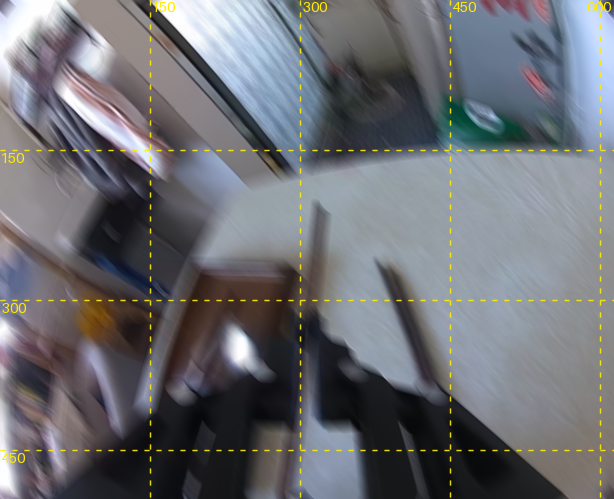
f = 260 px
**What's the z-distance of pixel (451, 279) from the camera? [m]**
0.214m

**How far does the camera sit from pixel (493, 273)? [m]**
0.194m

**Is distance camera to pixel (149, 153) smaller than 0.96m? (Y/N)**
Y

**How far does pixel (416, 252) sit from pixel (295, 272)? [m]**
0.135m

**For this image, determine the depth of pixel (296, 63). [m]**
1.218m

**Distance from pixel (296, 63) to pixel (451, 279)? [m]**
1.507m

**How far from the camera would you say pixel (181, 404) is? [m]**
0.060m

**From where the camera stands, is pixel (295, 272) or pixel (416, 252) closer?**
pixel (416, 252)

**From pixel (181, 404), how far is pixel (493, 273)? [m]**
0.250m

